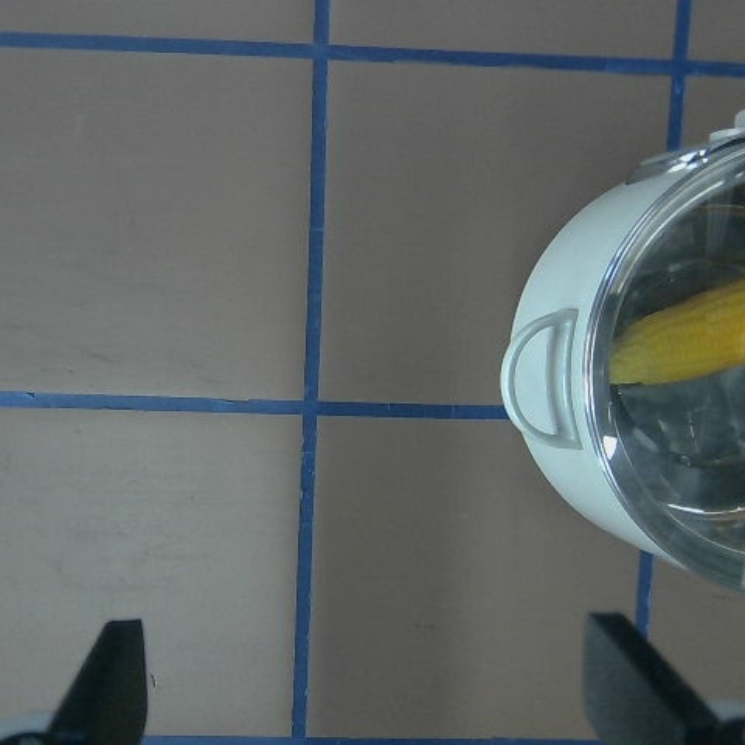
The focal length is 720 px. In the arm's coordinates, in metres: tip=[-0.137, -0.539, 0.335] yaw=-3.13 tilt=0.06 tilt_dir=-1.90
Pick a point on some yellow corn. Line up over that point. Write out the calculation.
Yellow corn: pixel (741, 322)
Going straight down, the gripper lands at: (311, 435)
Offset right in the image ~ 0.239 m
Offset up in the image ~ 0.074 m
Image right, in the arm's axes = (cos(yaw), sin(yaw)) = (cos(-3.13), sin(-3.13)) = (-1.000, -0.012)
Image up, in the arm's axes = (-sin(yaw), cos(yaw)) = (0.012, -1.000)
Move = offset right * image right + offset up * image up = 0.239 * (-1.000, -0.012) + 0.074 * (0.012, -1.000) = (-0.238, -0.077) m
Goal = tip + move = (-0.137, -0.539) + (-0.238, -0.077) = (-0.375, -0.616) m
Distance to move = sqrt((-0.238)**2 + (-0.077)**2) = 0.250 m
Lined up to begin with (within 0.02 m)? 0.250 >= 0.02, so no
